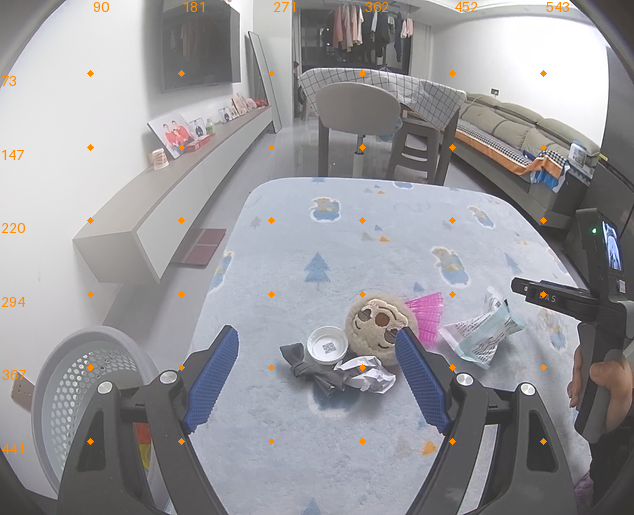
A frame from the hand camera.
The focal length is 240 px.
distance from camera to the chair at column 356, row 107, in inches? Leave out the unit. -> 32.4
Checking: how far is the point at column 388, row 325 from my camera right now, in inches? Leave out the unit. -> 8.1
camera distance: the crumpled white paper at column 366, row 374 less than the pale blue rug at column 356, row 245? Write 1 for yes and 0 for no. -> 1
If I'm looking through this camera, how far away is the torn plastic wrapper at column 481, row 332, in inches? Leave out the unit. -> 8.3
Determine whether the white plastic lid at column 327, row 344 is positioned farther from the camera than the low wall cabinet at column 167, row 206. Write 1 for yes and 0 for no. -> 0
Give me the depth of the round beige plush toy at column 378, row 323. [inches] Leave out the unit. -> 8.3
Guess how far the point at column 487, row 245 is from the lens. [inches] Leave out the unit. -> 14.7
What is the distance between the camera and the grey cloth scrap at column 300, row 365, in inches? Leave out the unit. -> 8.2
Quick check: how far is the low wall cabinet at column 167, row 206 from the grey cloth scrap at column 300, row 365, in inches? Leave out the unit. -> 28.0
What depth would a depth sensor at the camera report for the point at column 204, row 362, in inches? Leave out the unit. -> 3.2
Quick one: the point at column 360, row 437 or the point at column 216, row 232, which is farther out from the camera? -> point at column 216, row 232
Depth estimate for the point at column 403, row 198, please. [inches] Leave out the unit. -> 19.0
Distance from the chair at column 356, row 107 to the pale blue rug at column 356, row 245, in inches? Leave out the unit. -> 30.3
